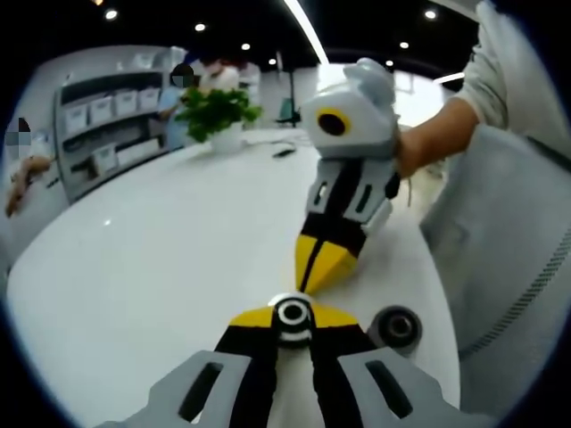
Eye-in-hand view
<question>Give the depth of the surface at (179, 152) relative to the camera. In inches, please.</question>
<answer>37.7 in.</answer>
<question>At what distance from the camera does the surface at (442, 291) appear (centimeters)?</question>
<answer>13.5 cm.</answer>
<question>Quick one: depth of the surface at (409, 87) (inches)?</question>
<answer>129.4 in.</answer>
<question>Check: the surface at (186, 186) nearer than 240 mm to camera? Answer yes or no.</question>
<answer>No.</answer>
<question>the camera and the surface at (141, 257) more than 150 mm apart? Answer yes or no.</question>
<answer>Yes.</answer>
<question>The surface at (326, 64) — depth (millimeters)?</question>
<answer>3743 mm.</answer>
